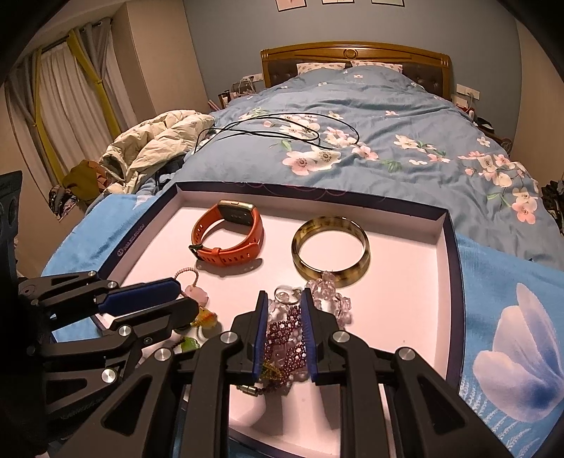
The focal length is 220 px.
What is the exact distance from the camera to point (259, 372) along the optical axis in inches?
2.78

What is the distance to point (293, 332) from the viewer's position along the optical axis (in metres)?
0.12

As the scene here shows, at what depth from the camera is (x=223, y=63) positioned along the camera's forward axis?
1.82 meters

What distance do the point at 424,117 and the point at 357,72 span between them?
86.4 cm

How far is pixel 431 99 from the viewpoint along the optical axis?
0.82 m

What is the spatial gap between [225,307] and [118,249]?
0.472ft

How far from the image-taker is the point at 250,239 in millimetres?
175

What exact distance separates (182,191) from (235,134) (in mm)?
340

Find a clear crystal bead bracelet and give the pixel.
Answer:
[330, 296]

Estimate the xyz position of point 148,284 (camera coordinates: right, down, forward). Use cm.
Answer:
(-8.7, 2.6, 11.8)

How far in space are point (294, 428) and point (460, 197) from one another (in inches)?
20.04

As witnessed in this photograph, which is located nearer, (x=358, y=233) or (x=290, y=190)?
(x=358, y=233)

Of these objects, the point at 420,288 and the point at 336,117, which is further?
the point at 336,117

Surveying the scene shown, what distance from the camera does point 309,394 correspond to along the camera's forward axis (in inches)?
4.17

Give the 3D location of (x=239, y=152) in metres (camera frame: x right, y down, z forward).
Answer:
(-0.100, -0.207, 0.452)

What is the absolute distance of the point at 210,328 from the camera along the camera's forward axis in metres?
0.14

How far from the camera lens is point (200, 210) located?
24.4cm

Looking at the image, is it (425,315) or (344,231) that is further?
(344,231)
